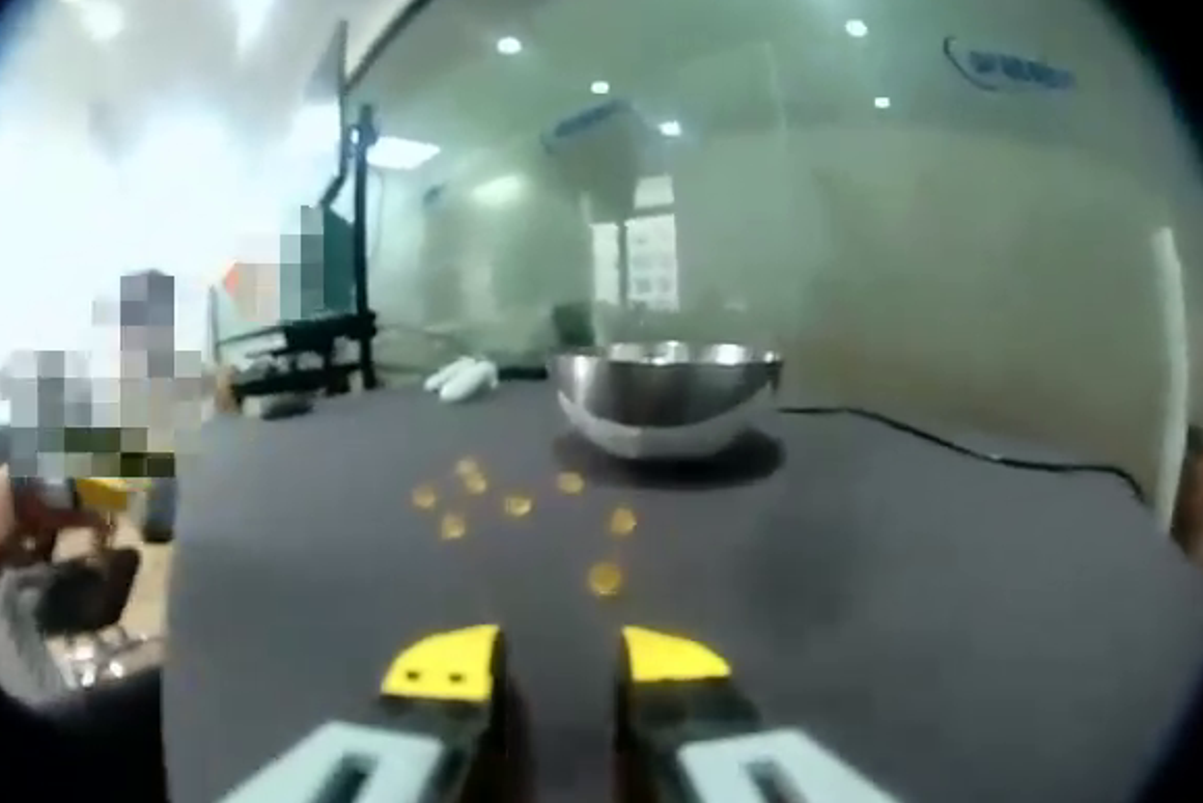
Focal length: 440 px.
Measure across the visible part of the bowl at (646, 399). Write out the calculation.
Actual size ≈ 15.4 cm
Edges: (561, 400), (770, 400)
Apparent size = 770 − 561 = 209 px
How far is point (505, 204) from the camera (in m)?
0.951
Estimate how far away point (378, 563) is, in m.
0.215
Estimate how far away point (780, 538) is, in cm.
21.8
